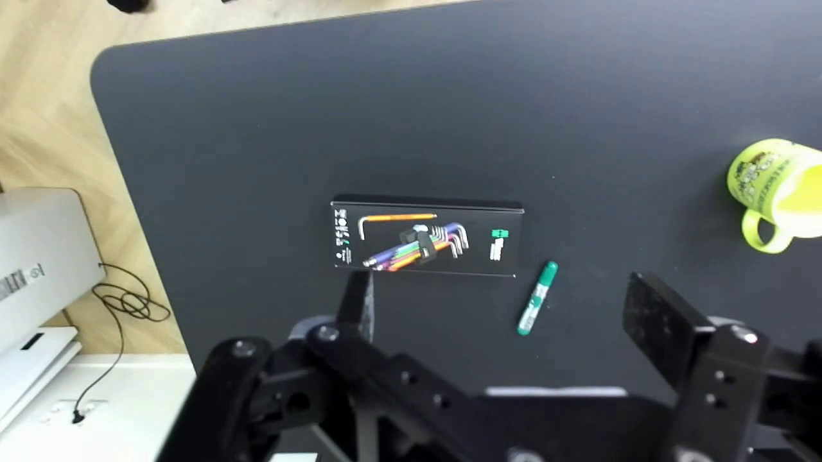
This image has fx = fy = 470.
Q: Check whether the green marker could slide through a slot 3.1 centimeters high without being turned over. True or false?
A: true
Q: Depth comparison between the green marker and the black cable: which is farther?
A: the black cable
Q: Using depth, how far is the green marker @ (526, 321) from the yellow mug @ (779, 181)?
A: 33 centimeters
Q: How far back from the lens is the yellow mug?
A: 49 centimeters
